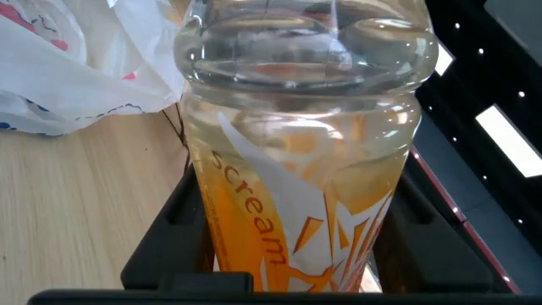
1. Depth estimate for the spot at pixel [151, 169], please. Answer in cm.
around 32.5 cm
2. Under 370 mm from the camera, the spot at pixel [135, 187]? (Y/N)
Y
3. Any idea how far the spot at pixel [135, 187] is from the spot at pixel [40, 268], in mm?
around 125 mm
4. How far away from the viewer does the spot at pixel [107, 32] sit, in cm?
around 27.5 cm
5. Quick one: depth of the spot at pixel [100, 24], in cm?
around 27.9 cm
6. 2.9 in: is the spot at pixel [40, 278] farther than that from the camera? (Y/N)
Y
